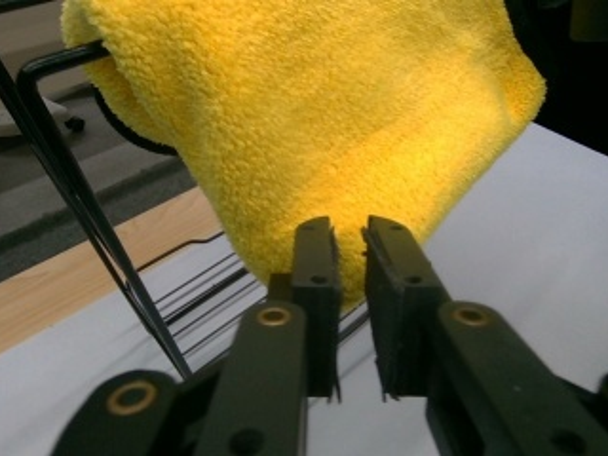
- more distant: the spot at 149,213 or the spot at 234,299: The spot at 149,213
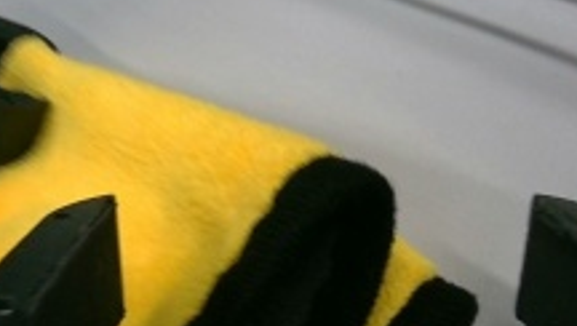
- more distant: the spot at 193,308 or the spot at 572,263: The spot at 193,308
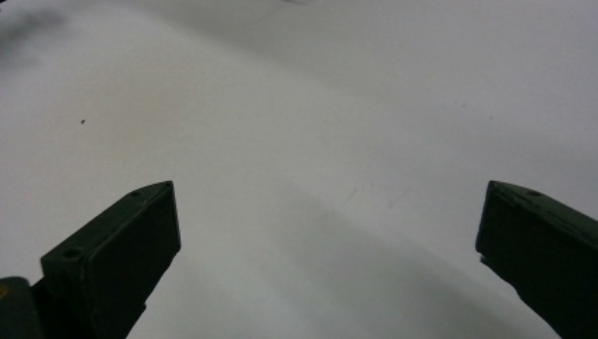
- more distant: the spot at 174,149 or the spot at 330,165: The spot at 174,149
